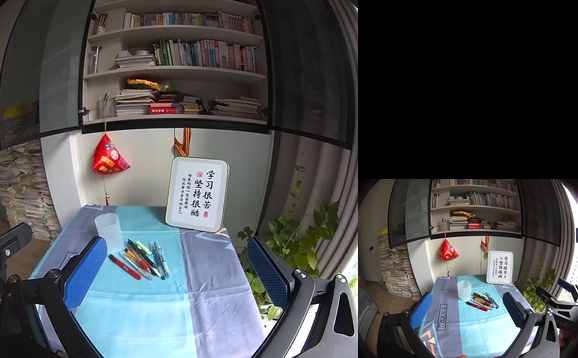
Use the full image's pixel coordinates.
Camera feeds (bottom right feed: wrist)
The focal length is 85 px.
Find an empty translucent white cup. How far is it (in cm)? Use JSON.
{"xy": [464, 290], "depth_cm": 42.1}
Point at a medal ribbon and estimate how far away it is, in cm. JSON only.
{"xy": [485, 245], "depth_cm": 81.8}
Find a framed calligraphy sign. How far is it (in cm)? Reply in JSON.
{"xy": [500, 267], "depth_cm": 57.6}
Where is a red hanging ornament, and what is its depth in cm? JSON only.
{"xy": [448, 251], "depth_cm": 70.3}
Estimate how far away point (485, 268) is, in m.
0.940
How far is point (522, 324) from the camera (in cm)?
5.6
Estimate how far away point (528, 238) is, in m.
0.796
